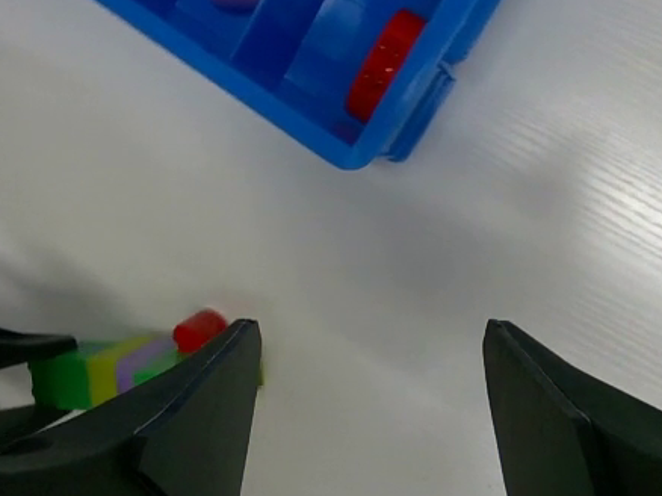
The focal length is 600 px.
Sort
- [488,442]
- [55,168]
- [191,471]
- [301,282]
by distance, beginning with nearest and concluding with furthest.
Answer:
[191,471], [488,442], [301,282], [55,168]

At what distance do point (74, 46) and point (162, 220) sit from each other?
125 millimetres

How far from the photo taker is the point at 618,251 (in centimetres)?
29.1

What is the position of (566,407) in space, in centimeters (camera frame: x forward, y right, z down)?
(8.7, 3.5, 2.4)

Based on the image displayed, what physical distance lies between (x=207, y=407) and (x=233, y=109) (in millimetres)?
277

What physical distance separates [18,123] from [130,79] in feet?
0.307

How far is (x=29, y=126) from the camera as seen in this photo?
0.411 metres

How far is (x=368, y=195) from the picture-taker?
1.099ft

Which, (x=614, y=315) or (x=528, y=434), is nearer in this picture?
(x=528, y=434)

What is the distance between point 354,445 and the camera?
357mm

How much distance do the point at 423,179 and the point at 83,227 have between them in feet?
0.755

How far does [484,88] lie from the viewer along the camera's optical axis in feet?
1.003

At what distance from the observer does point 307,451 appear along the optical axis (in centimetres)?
36.8

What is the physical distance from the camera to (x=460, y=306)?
32.4 cm

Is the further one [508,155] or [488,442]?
[488,442]

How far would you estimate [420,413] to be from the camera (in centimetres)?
33.9

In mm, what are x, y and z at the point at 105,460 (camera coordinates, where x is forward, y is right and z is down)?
(69, -25, 24)

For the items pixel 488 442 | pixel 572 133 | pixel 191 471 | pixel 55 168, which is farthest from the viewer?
pixel 55 168

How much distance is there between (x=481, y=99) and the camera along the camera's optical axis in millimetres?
307

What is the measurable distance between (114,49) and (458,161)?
0.746 feet

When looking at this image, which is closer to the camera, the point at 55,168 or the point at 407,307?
the point at 407,307

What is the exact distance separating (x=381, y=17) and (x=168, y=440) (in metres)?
0.280

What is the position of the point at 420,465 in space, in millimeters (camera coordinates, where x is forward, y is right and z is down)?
(343, 53, 127)
